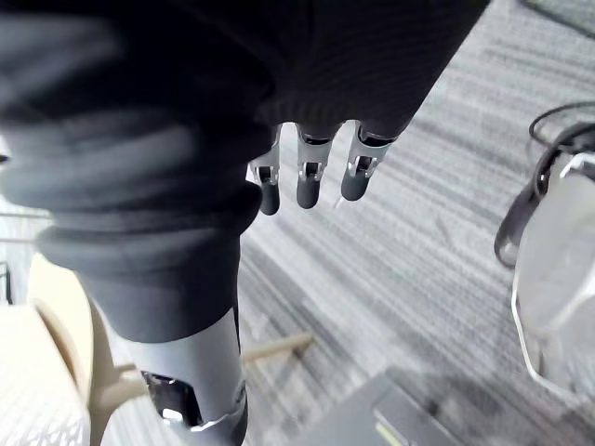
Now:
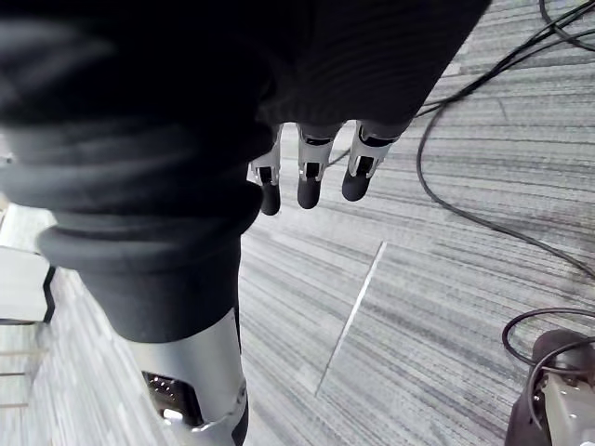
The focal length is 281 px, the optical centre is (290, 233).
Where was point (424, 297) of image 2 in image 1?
[459, 105]
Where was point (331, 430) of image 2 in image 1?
[344, 231]
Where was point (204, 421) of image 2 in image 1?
on the gripper
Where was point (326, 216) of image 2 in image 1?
hidden
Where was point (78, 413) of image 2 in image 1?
hidden
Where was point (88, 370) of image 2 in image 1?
hidden
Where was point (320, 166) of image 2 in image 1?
on the gripper
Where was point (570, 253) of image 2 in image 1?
out of view
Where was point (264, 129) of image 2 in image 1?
on the gripper
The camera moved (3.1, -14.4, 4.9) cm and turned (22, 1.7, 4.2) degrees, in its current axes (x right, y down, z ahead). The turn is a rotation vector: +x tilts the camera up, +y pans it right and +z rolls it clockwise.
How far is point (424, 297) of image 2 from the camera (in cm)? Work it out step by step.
Match in image 1: (459, 105)
Lens distortion: small
Without the rotation = (459, 105) rotated by (-22, -1.7, -4.2) degrees = (428, 212)
Parallax in y = 212 - 297 = -85 px
Pixels from centre = 212 - 233 = -21 px
Depth = (focal length * move down - pixels from centre * move ahead) / parallax = (281 * (-14.4) - (-21) * 4.9) / (-85) = (-4046.4 - (-102.9)) / (-85) = -3943.5 / (-85) = 46.4 cm
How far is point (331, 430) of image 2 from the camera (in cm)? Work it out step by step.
Match in image 1: (344, 231)
Lens distortion: small
Without the rotation = (344, 231) rotated by (-22, -1.7, -4.2) degrees = (343, 340)
Parallax in y = 340 - 430 = -90 px
Pixels from centre = 340 - 233 = 107 px
Depth = (focal length * move down - pixels from centre * move ahead) / parallax = (281 * (-14.4) - 107 * 4.9) / (-90) = (-4046.4 - 524.3) / (-90) = -4570.7 / (-90) = 50.8 cm
